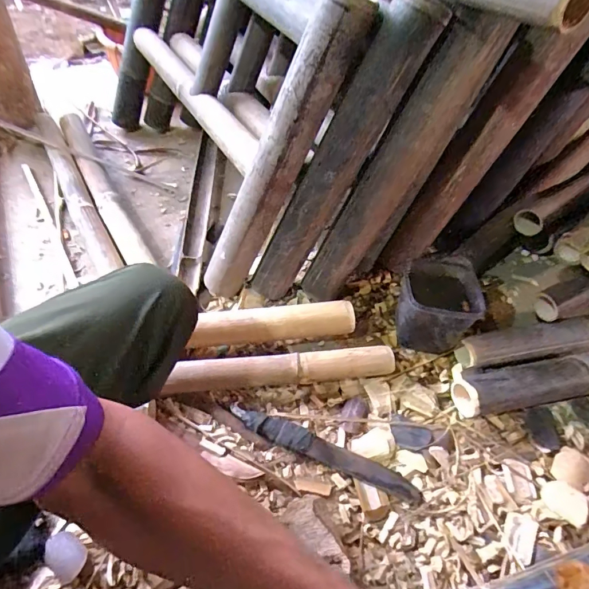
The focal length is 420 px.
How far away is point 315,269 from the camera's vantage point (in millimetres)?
735

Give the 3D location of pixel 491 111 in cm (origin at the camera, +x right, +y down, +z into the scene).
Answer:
(29.0, -27.1, 61.8)

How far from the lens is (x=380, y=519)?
22.43 inches

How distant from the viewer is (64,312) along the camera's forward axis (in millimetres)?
415

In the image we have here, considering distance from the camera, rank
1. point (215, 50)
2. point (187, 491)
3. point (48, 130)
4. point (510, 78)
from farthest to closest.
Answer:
point (48, 130) → point (215, 50) → point (510, 78) → point (187, 491)

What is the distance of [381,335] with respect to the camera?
740mm

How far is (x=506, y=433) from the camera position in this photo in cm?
65.2

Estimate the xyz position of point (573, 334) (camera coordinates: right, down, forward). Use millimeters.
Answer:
(449, 64, 700)

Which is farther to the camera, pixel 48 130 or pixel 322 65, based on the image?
pixel 48 130

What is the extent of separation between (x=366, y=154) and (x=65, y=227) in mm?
627

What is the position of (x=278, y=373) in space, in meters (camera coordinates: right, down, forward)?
(-0.025, 0.117, 0.629)

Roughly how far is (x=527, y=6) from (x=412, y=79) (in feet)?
0.49

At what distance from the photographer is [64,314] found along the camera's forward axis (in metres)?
0.41

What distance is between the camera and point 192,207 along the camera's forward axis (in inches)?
35.05

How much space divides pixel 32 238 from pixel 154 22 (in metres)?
0.75

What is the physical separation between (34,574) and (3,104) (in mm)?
969

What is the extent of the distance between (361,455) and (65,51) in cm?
196.2

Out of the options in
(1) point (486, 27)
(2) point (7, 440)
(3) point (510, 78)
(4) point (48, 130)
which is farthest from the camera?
(4) point (48, 130)

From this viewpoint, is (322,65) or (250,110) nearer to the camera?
(322,65)

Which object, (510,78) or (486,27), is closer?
(486,27)

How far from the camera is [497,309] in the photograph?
0.79 m

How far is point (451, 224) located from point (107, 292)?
0.65 meters

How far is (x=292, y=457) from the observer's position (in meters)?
0.61
